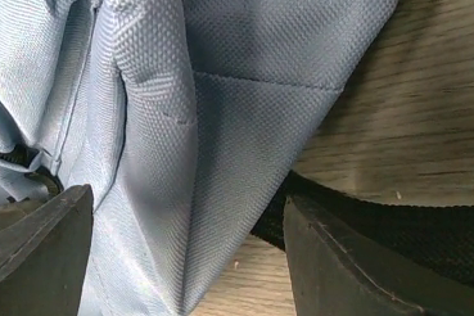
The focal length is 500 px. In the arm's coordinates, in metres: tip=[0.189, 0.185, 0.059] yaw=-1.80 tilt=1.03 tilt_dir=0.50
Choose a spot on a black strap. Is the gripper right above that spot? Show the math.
Black strap: at (451, 235)
Going straight down, the gripper lands at: (186, 204)
Error right in the image ≈ 0.065 m
Error up in the image ≈ 0.002 m
Image right, in the arm's axes = (cos(yaw), sin(yaw)) = (cos(-1.80), sin(-1.80)) = (-0.227, -0.974)
Image up, in the arm's axes = (-sin(yaw), cos(yaw)) = (0.974, -0.227)
Move = error right × image right + error up × image up = 0.065 × (-0.227, -0.974) + 0.002 × (0.974, -0.227) = (-0.013, -0.064) m
New position = tip + move = (0.189, 0.185) + (-0.013, -0.064) = (0.176, 0.121) m
Distance to move = √((-0.013)² + (-0.064)²) = 0.065 m
Lined up (within 0.02 m)? 0.065 ≥ 0.02, so no
